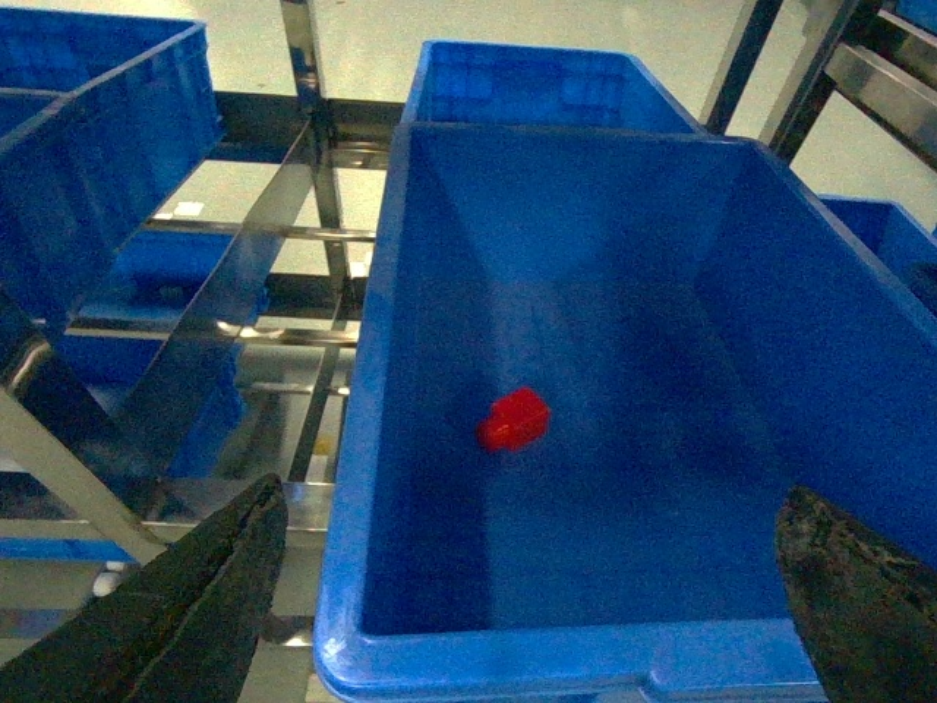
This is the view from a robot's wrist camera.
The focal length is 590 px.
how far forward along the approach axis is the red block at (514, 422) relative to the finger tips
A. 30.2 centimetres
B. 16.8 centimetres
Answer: A
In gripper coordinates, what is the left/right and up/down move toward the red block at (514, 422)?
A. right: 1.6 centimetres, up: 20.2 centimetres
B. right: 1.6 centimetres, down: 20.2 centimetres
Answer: B
